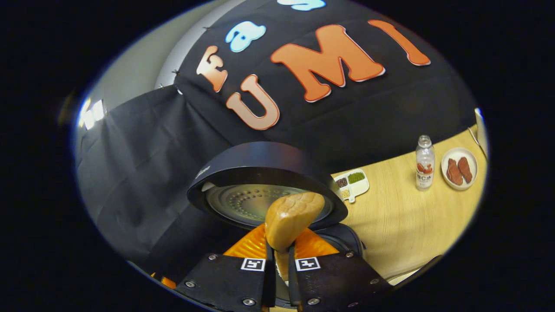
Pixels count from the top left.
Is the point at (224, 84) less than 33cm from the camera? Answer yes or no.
no
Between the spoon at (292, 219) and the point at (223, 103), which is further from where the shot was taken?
the point at (223, 103)
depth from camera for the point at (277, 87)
about 53cm
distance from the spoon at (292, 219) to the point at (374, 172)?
about 56cm
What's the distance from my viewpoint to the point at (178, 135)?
about 65cm
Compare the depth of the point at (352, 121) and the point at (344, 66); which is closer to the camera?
the point at (344, 66)
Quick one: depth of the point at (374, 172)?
about 48cm
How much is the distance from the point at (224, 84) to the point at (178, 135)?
about 42cm
